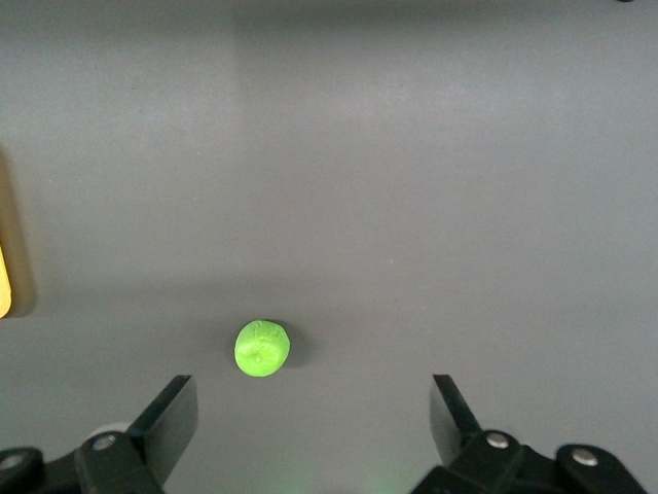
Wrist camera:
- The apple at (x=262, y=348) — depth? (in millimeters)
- 539 mm
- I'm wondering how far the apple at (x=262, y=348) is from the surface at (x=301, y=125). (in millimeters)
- 305 mm
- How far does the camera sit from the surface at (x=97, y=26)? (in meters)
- 0.507 m
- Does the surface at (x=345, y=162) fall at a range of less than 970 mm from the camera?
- Yep
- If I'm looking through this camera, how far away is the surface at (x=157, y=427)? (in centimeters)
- 11.9 cm
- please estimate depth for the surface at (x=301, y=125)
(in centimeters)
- 53.1 cm
